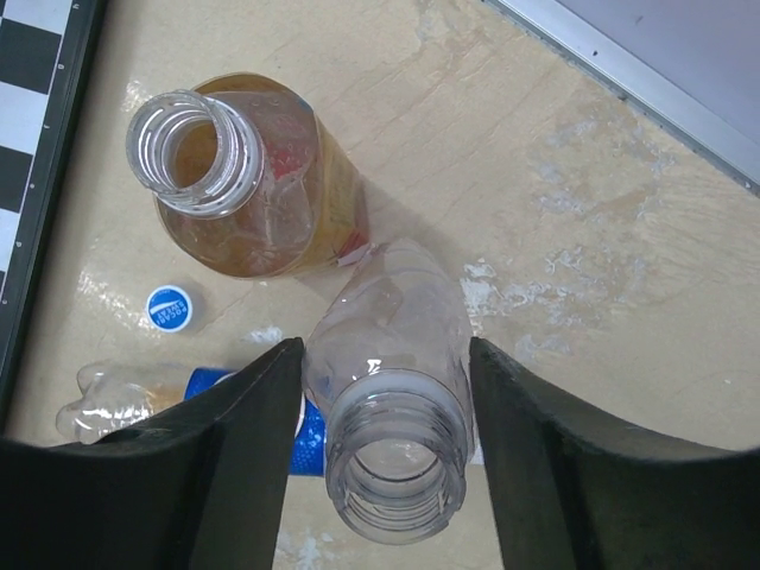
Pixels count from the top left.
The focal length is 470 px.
**Question:** Would the blue cap at (170,305) be cut away before the middle if you cropped the photo bit by bit from its left side?
**Answer:** yes

**Question:** In a sideways sweep starting at the far left edge of the camera view, does the gripper line up with the blue cap at (170,305) after or before its current spot?
**Answer:** before

